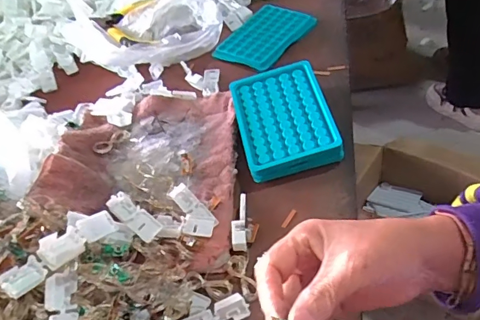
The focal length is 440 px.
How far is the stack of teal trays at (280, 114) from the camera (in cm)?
47.3
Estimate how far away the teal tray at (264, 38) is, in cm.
60.4
